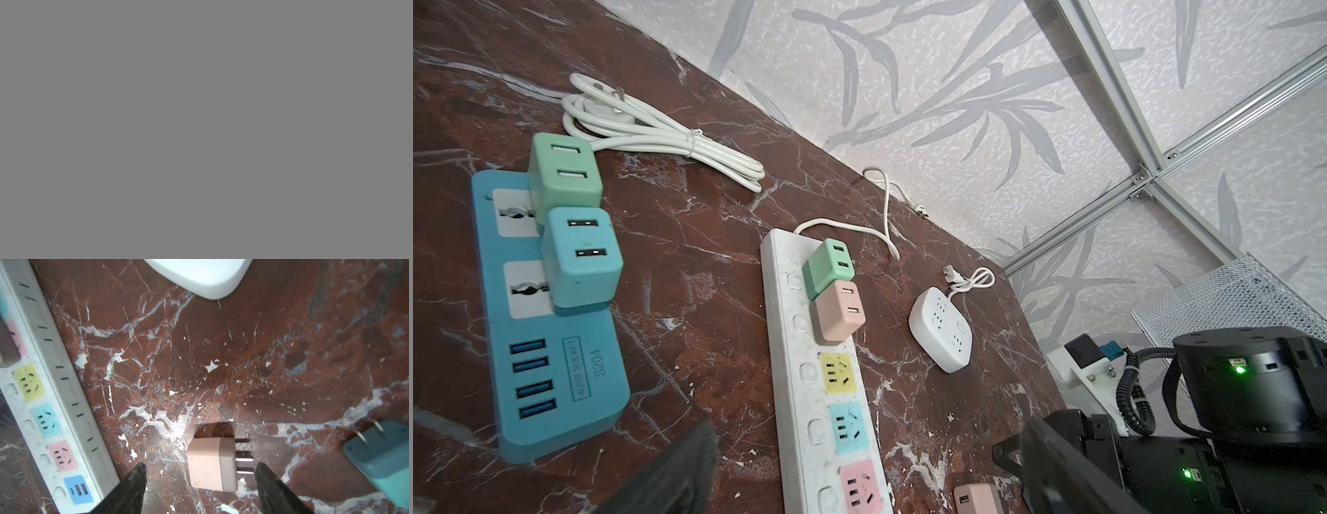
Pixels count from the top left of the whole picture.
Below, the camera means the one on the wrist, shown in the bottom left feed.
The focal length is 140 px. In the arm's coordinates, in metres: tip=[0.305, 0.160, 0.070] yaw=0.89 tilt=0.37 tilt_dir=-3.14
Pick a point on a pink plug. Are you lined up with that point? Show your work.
Pink plug: at (212, 464)
Going straight down, the gripper lands at: (211, 426)
Error right in the image ≈ 0.006 m
Error up in the image ≈ -0.020 m
Image right, in the arm's axes = (cos(yaw), sin(yaw)) = (cos(0.89), sin(0.89)) = (0.629, 0.777)
Image up, in the arm's axes = (-sin(yaw), cos(yaw)) = (-0.777, 0.629)
Move = error right × image right + error up × image up = 0.006 × (0.629, 0.777) + (-0.020) × (-0.777, 0.629) = (0.019, -0.008) m
New position = tip + move = (0.305, 0.160) + (0.019, -0.008) = (0.324, 0.152) m
Length of the move = √(0.019² + (-0.008)²) = 0.021 m
Lined up (within 0.02 m)? 0.021 ≥ 0.02, so no
